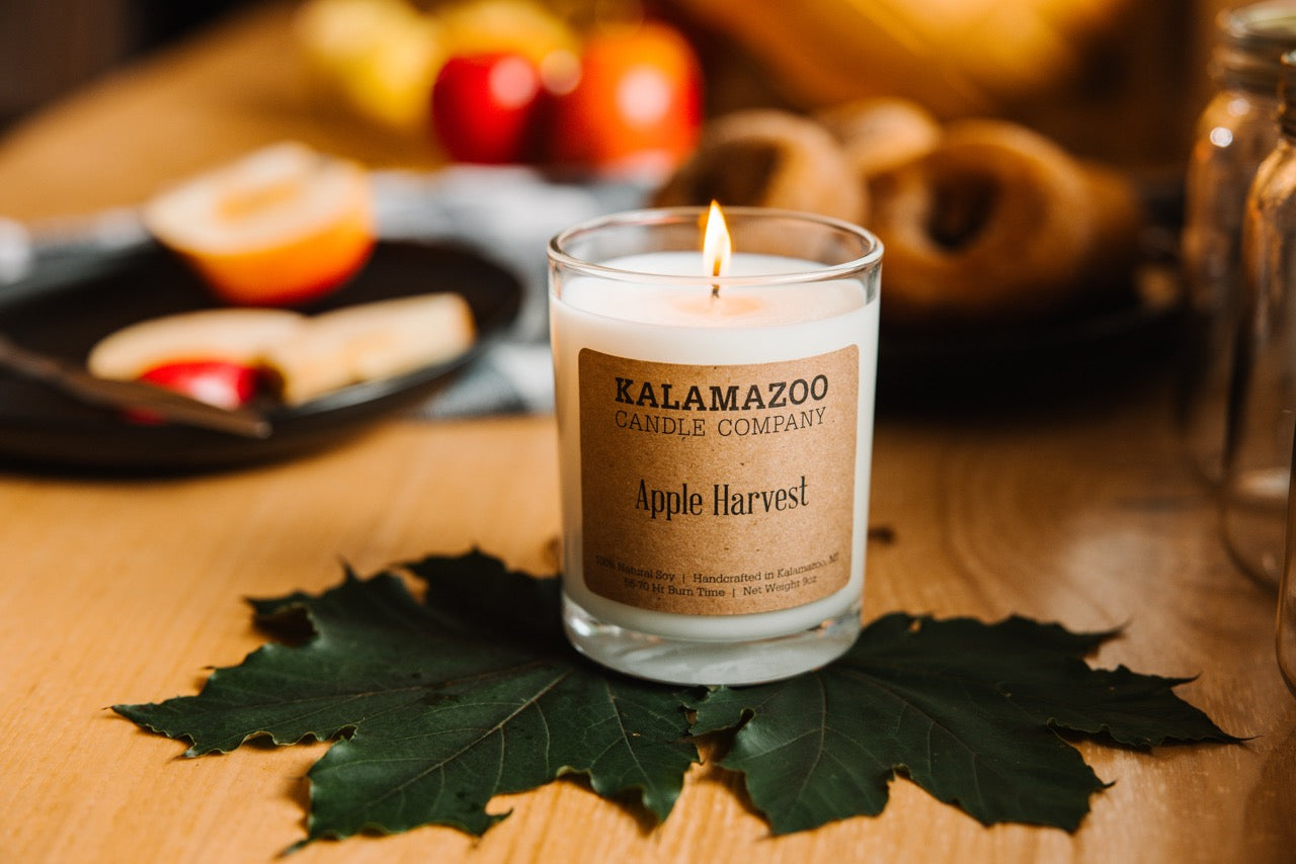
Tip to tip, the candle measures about 11 cm.
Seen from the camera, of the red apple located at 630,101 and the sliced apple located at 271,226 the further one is the red apple.
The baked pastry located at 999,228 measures 8 cm across.
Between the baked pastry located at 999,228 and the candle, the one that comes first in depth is the candle.
